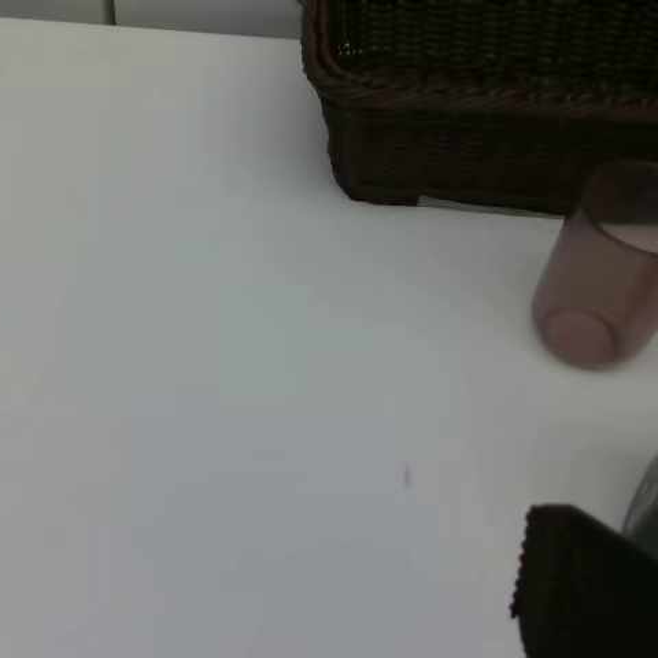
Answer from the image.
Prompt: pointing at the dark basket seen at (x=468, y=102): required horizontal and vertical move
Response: right: 128 millimetres, up: 15 millimetres

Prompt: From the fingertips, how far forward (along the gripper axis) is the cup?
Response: roughly 288 millimetres

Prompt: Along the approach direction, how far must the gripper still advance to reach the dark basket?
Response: roughly 356 millimetres

